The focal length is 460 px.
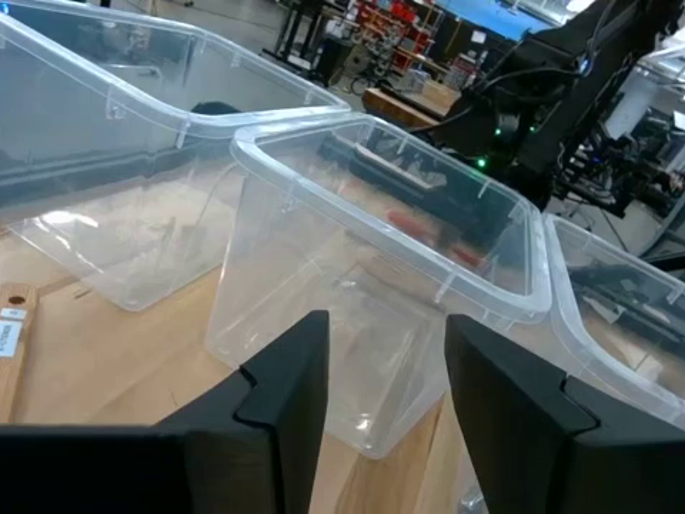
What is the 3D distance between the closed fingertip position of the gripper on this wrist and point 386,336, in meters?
0.13

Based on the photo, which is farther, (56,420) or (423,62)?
(423,62)

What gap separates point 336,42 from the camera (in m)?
3.80

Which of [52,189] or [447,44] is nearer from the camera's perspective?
[52,189]

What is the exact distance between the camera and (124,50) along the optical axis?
1.279 feet

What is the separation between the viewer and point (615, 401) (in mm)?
66

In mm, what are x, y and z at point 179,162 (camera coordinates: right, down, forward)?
(-91, -53, 257)

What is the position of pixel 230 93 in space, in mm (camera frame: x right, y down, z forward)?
(-117, -171, 485)

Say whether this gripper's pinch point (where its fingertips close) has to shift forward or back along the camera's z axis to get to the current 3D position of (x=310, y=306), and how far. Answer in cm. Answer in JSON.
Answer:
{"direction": "forward", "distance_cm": 14.3}

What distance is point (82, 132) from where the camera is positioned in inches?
10.56

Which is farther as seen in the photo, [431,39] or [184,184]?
[431,39]

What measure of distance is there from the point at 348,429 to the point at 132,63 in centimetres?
35.3

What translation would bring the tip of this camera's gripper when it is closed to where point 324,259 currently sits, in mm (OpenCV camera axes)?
(-20, -19, 123)

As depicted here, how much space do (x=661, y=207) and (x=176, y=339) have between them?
11.658 ft

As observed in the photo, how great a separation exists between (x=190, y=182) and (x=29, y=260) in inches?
6.14

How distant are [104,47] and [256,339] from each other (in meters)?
0.27

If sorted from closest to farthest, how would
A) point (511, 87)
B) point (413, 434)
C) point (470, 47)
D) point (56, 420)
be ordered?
point (56, 420) < point (413, 434) < point (511, 87) < point (470, 47)

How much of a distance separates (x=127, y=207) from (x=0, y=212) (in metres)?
0.13

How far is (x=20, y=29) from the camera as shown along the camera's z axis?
24.8cm

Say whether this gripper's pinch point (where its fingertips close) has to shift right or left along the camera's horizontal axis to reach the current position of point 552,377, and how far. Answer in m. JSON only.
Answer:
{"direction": "right", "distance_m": 0.022}

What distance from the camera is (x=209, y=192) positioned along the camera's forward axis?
284 millimetres

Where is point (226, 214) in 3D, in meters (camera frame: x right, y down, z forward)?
(-0.080, -0.029, 0.319)

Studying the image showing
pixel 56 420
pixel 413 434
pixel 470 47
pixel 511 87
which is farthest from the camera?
pixel 470 47

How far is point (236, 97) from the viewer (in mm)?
483

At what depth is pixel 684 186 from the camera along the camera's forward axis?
9.769 ft

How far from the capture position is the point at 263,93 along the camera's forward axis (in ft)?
1.55

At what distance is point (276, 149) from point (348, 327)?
11.5 cm
